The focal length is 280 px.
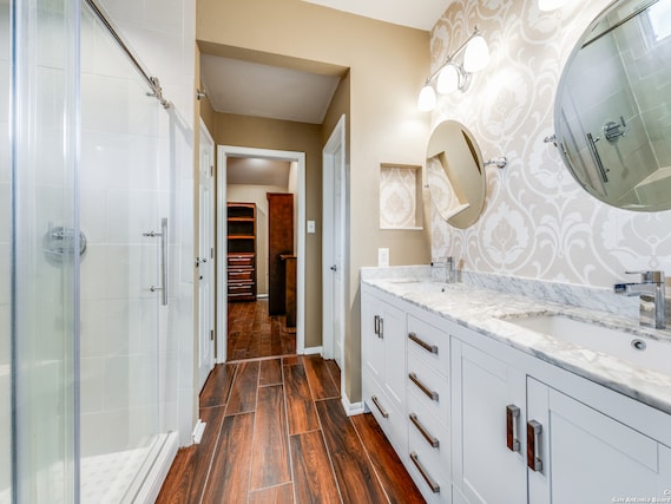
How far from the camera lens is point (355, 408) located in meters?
1.84

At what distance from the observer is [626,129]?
92cm

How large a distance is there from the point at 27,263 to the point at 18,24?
67cm

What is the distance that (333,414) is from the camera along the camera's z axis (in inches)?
71.8

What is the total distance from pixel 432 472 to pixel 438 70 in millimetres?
2171

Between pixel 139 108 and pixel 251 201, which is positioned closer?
pixel 139 108

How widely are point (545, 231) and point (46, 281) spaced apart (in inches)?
72.1

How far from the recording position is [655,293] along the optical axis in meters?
0.79

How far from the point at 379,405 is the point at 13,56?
2.02 m

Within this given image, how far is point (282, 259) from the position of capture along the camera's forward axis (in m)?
3.88

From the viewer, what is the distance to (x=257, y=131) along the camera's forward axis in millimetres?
2701

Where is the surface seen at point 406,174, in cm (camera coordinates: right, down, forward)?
(52, -57, 201)

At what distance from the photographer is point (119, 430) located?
1298 millimetres

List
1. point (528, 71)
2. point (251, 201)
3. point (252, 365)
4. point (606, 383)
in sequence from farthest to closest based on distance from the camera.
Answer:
point (251, 201) > point (252, 365) > point (528, 71) > point (606, 383)

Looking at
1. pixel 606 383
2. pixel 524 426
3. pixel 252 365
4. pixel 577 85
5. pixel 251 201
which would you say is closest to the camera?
pixel 606 383

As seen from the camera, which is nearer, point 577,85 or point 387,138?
point 577,85

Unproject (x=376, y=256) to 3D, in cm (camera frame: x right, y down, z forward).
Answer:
(28, 3, 186)

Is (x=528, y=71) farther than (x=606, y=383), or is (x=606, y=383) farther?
(x=528, y=71)

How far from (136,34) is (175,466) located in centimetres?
226

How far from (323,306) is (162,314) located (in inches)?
59.3

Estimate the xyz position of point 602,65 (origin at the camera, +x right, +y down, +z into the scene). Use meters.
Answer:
(0.95, -0.66, 0.98)

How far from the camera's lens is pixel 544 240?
119cm

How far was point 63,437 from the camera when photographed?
0.89m
